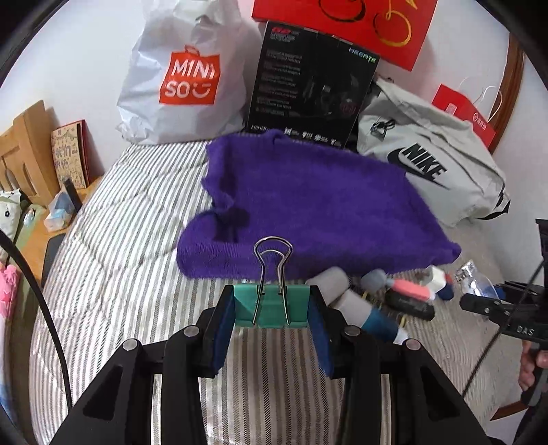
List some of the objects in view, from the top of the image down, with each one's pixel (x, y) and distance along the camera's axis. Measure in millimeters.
1. black cardboard box: [312, 85]; 293 mm
2. purple towel: [358, 215]; 270 mm
3. black plastic object: [423, 310]; 183 mm
4. white and blue bottle: [356, 310]; 151 mm

